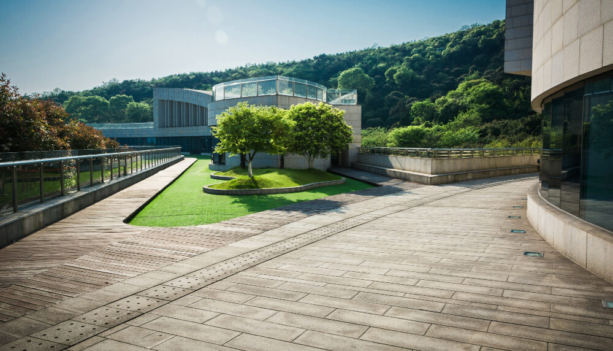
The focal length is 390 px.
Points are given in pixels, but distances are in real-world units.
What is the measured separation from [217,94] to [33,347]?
90.1 ft

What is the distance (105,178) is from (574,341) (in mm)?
14483

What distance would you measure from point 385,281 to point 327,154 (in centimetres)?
1797

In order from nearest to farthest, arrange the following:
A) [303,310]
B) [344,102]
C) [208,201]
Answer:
[303,310]
[208,201]
[344,102]

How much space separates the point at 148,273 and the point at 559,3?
8.81 meters

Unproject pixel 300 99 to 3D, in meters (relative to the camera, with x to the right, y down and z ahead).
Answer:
(-0.40, -5.19, 27.08)

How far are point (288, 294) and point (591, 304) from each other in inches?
151

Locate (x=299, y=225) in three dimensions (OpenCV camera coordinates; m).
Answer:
(-0.19, 1.32, 10.45)

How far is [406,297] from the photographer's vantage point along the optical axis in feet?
17.2

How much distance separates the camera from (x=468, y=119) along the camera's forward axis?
205 feet

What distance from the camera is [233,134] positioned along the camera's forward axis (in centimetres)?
1802

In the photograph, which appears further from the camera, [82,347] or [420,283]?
[420,283]

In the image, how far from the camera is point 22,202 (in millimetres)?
8586

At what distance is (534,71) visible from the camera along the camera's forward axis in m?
10.4

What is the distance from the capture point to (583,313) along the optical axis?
465 cm

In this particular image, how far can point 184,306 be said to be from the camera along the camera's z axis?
16.4ft

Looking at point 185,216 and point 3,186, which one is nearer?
point 3,186

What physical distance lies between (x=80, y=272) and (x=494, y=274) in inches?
258

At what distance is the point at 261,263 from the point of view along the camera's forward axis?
6.92 metres

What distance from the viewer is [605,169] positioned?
6.07m

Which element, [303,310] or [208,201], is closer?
[303,310]

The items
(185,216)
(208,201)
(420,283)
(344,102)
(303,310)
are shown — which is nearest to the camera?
(303,310)

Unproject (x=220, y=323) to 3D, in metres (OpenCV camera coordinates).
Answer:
(-0.98, 1.68, 4.50)
